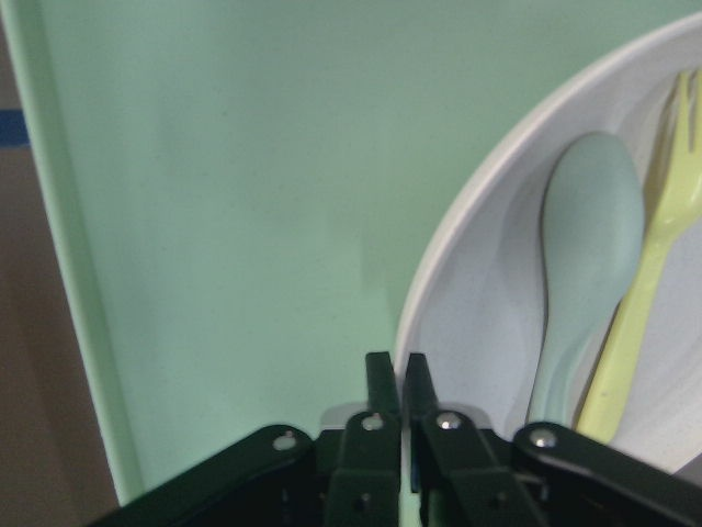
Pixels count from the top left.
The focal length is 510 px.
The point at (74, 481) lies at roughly 17.5 centimetres from the camera.
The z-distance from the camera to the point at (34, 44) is 13.5 centimetres.
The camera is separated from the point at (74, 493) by 17.6 centimetres.
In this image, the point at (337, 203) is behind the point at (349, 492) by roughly 9.5 centimetres.
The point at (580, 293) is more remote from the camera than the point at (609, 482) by 11.0 centimetres.
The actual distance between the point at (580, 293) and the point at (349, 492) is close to 15.0 centimetres.
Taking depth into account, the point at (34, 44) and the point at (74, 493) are 14.4 centimetres apart.
